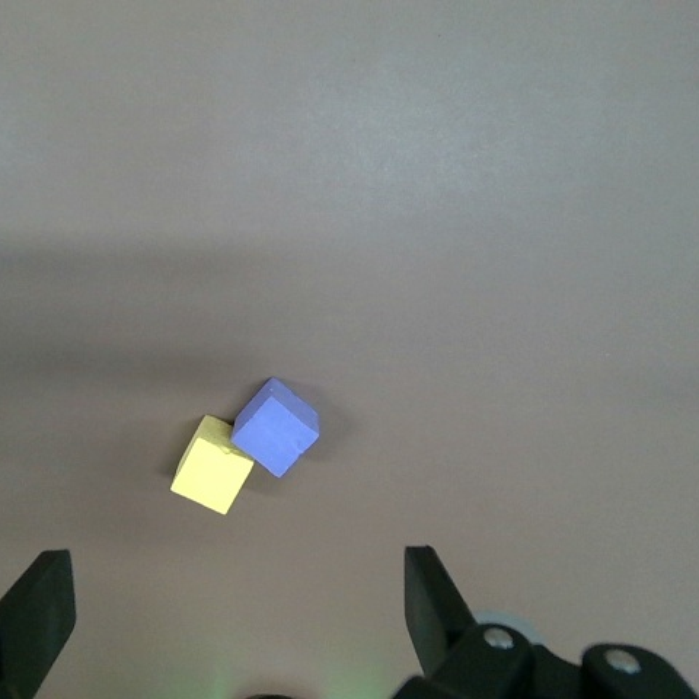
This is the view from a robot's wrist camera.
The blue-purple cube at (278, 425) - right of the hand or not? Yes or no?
yes
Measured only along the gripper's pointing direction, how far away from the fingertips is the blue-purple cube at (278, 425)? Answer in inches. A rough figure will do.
14 inches.
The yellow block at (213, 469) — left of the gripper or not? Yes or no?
yes
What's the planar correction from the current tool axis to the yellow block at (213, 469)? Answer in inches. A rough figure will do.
It's 2 inches left and 4 inches down in the gripper's frame.
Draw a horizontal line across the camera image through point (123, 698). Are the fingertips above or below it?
In the camera image, the fingertips are above point (123, 698).
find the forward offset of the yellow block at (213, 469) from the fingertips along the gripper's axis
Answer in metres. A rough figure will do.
Roughly 0.36 metres.
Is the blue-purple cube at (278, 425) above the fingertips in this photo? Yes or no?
Yes.
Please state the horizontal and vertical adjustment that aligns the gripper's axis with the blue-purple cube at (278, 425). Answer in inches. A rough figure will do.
Right 1 inch, down 2 inches.
